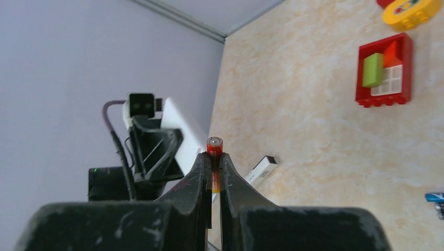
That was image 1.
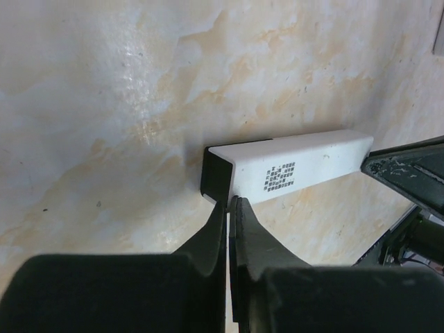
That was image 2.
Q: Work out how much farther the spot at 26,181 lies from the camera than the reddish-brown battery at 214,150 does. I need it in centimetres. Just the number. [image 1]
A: 45.6
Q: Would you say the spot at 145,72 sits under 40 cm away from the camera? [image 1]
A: nope
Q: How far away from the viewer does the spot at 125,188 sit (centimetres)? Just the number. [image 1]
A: 33.9
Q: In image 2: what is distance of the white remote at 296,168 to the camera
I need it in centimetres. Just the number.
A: 17.4
